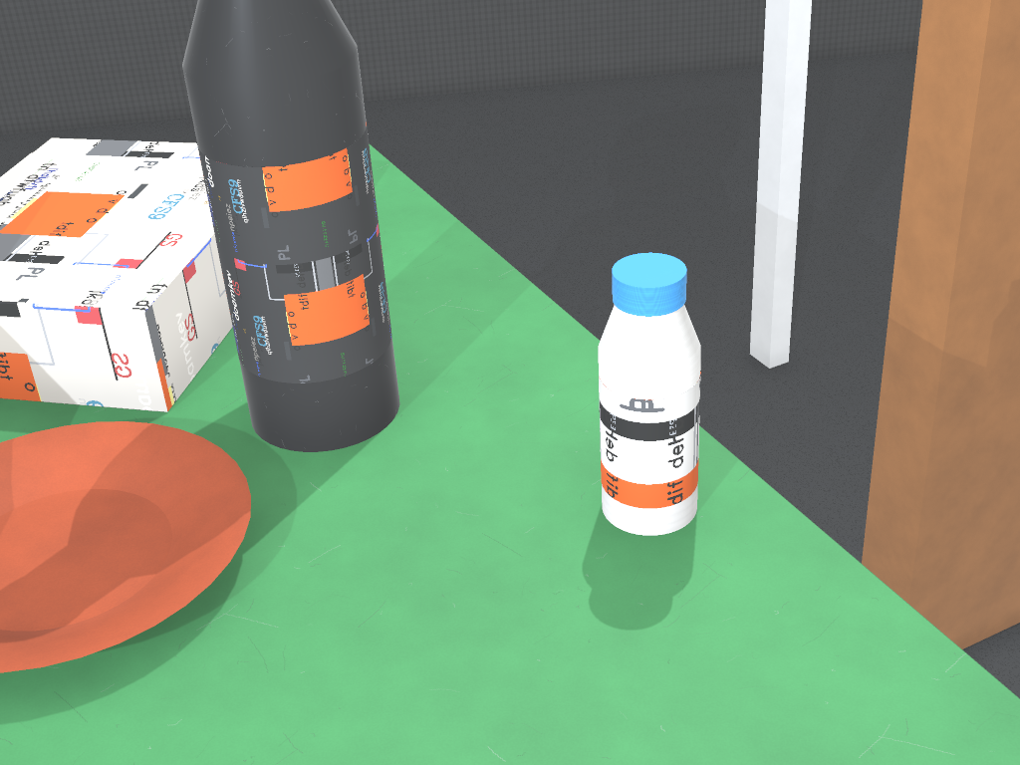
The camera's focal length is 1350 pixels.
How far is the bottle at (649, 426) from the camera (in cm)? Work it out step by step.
Real span ≈ 12.5 cm
Edge pixels: (649, 253), (649, 535)
Apparent span = 535 − 253 = 282 px
Depth = focal length × real span / apparent span = 1350 × 12.5 / 282 = 59.8 cm
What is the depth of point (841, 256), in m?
2.68
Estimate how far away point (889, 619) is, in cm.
53.8
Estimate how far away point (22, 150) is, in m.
3.40
